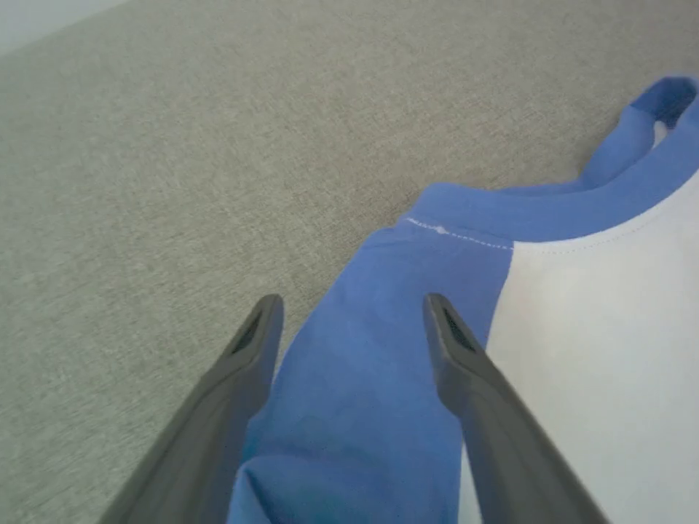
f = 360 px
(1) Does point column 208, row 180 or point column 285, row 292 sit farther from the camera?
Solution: That's point column 208, row 180.
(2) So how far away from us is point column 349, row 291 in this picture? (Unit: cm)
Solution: Depth: 13.5 centimeters.
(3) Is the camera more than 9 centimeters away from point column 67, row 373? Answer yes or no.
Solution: yes
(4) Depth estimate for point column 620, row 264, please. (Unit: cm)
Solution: 13.3 centimeters, roughly.
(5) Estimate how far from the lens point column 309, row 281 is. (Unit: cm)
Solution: The camera is 14.9 centimeters from point column 309, row 281.
